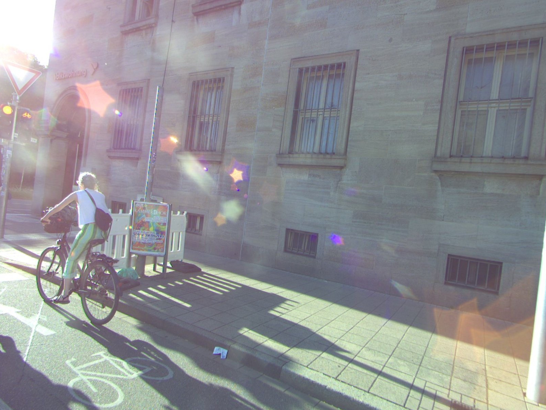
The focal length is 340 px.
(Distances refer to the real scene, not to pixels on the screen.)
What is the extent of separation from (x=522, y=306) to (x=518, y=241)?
1004 mm

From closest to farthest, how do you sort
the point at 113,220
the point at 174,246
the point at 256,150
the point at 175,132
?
the point at 113,220 → the point at 174,246 → the point at 256,150 → the point at 175,132

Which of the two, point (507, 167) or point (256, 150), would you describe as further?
point (256, 150)

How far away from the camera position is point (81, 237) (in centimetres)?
392

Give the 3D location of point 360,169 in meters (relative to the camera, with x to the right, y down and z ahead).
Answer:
(1.80, -0.70, 6.98)

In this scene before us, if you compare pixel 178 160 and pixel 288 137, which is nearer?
pixel 288 137

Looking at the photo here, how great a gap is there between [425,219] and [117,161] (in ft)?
31.2

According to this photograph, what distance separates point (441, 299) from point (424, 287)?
335 millimetres

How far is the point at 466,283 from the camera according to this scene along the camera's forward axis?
5.99 m

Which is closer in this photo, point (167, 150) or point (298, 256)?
point (298, 256)

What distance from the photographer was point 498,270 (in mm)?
5762

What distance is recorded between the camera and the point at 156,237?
576 cm

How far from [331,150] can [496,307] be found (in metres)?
4.27

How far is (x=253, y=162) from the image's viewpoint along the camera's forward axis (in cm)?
837

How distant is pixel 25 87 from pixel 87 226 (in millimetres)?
6760

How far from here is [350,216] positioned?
276 inches

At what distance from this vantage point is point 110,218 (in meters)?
3.99

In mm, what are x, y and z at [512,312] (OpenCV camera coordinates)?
(3900, 1689, 5473)

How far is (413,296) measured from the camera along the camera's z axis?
6246 millimetres

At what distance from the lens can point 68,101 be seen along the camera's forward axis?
13.5 meters

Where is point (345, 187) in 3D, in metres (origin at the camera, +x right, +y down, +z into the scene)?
(1.52, -0.36, 7.14)

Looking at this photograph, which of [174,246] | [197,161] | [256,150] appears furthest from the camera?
[197,161]

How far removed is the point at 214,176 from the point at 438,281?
5.78 metres
